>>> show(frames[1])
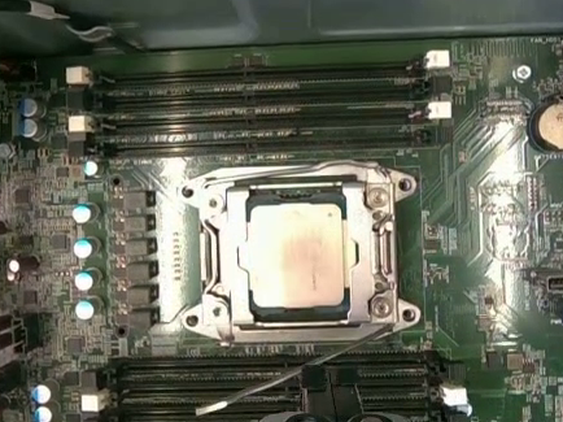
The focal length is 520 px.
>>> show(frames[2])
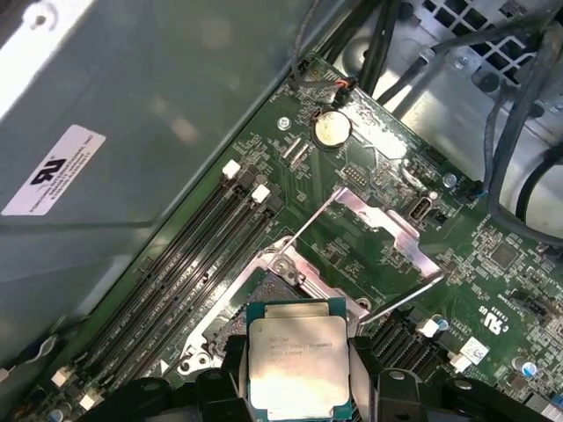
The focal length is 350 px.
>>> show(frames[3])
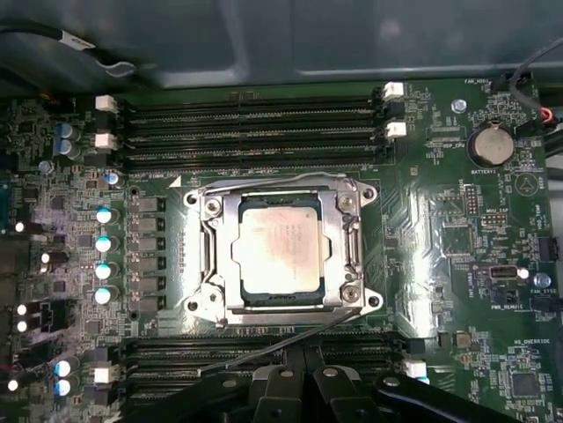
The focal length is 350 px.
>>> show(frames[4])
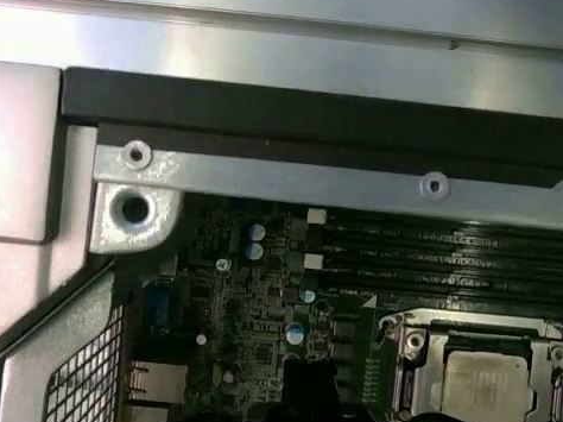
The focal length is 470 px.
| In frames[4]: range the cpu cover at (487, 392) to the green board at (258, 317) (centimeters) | 11.3 |
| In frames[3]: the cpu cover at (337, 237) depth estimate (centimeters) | 17.7 |
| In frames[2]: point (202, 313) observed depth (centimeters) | 20.2 |
